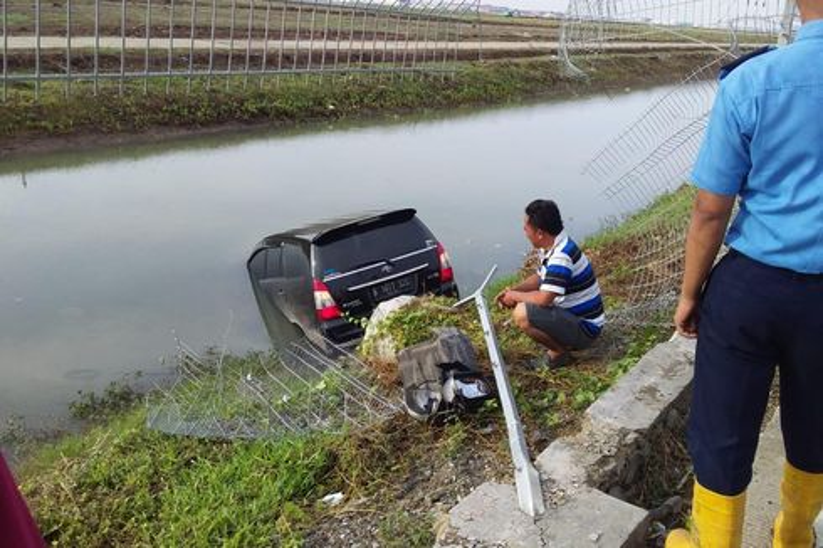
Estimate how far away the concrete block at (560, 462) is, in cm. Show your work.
Opposite edges: (534, 463), (587, 463)
Real size ≈ 24.7 cm
Size in the image = 587 − 534 = 53 px
Focal length ≈ 810 px
Distance = focal length × real size ÷ size in the image = 810 × 24.7 ÷ 53 = 377.5 cm
